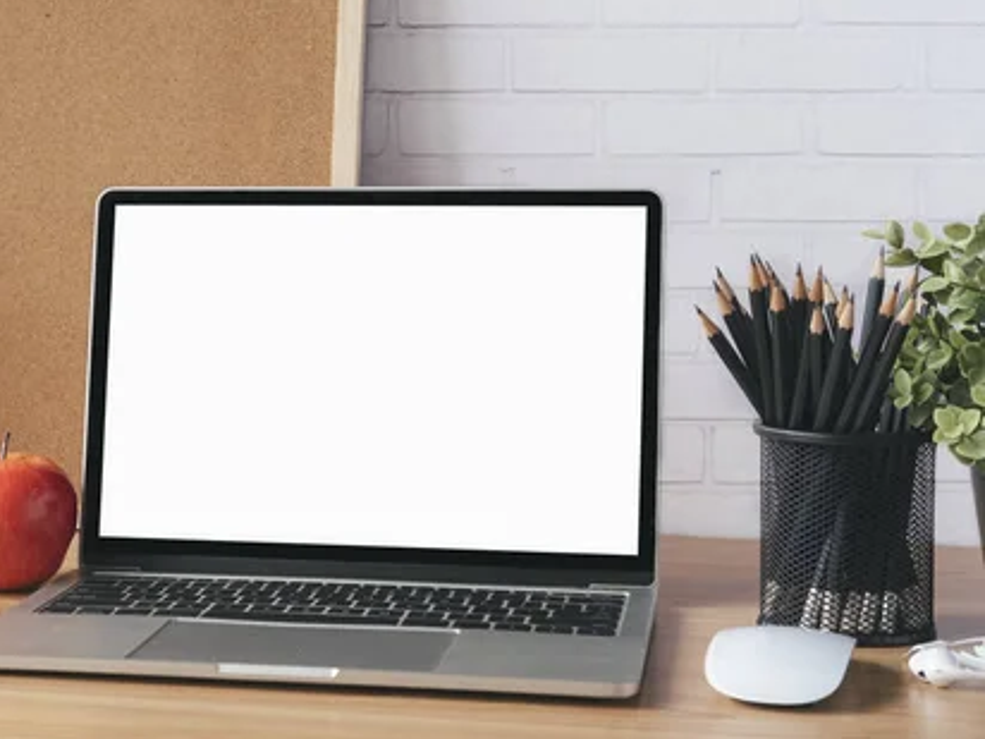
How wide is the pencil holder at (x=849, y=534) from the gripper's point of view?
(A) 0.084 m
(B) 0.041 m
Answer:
(A)
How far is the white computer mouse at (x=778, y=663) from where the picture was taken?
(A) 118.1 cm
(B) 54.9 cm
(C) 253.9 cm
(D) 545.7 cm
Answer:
(A)
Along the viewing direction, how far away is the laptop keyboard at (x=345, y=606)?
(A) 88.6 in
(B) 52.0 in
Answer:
(B)
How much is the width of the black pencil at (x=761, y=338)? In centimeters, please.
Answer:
0.6 cm.
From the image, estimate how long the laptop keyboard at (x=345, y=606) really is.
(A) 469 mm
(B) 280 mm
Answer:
(B)
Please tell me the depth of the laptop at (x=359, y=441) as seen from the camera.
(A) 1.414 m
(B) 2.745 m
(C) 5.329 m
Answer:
(A)
